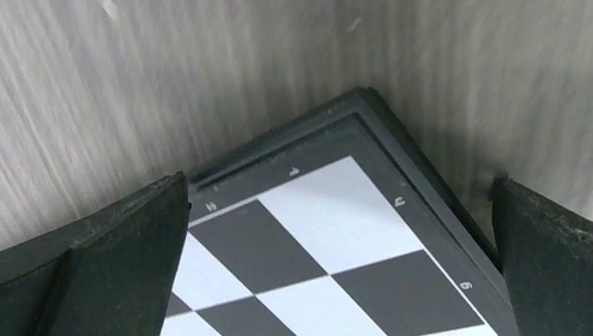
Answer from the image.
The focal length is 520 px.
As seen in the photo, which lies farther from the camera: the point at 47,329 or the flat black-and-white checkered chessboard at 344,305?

The flat black-and-white checkered chessboard at 344,305 is deeper.

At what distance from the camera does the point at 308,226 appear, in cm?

16.5 centimeters from the camera.

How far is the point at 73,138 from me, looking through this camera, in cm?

20.1 centimeters.

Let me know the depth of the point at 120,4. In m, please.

Estimated at 0.151 meters.

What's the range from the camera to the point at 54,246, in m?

Somewhere near 0.099 meters.

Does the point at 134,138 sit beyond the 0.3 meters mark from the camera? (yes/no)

no

